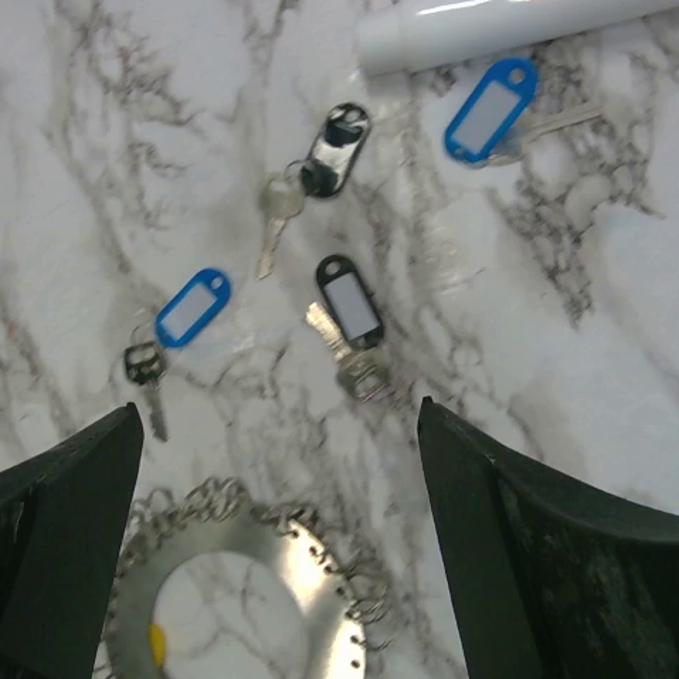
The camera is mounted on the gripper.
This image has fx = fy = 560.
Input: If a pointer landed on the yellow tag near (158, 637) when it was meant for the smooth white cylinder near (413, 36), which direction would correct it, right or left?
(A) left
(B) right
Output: (B)
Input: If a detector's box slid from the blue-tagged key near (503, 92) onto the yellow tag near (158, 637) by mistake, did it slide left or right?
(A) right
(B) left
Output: (B)
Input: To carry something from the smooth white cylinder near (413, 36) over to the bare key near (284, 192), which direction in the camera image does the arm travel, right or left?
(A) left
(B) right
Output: (A)
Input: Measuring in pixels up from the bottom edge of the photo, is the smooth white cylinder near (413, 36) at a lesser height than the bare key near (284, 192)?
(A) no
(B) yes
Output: (A)
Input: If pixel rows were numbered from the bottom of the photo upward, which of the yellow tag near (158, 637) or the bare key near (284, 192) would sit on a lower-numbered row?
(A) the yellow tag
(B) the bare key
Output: (A)
